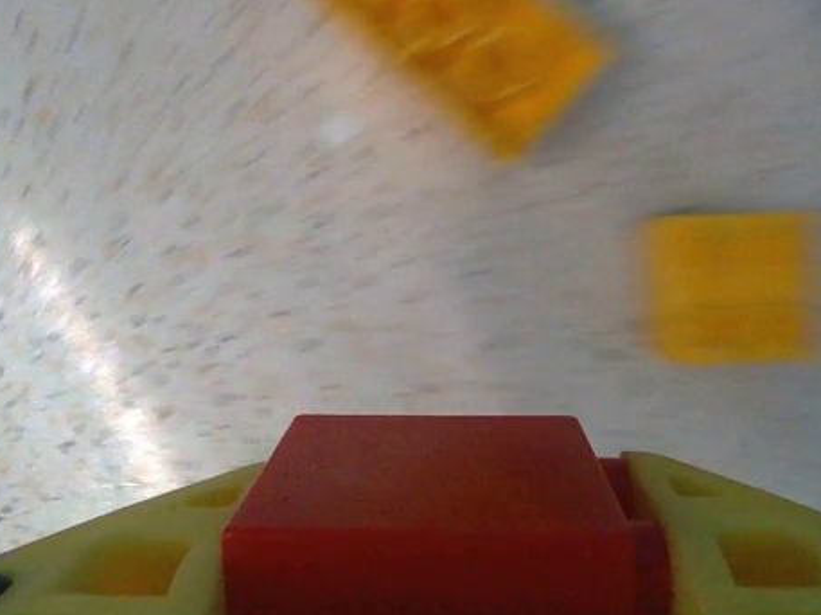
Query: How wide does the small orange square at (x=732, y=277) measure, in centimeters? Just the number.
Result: 3.4
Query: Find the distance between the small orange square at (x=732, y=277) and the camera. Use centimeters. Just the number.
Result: 14.6
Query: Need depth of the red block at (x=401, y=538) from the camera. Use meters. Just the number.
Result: 0.061
